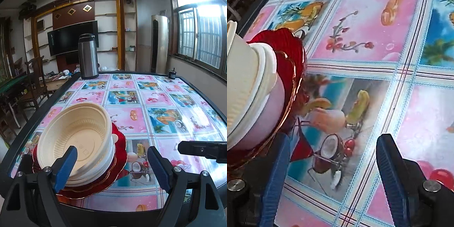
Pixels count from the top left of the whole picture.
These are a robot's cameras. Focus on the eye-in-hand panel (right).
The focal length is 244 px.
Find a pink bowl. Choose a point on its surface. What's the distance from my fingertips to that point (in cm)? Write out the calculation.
Where the fingertips would meet: pixel (334, 149), depth ≈ 12.9 cm
Pink bowl: pixel (271, 112), depth ≈ 22.6 cm
Ahead = object depth − fingertip depth = 22.6 − 12.9 = 9.7 cm
Right of the fingertips ≈ -5.9 cm
Down from the fingertips ≈ -0.8 cm
Straight-line distance = √(ahead² + right² + down²) = √(9.7² + (-5.9)² + (-0.8)²) = 11.4 cm
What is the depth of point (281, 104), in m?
0.234
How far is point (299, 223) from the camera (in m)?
0.196
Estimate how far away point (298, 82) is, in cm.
23.1
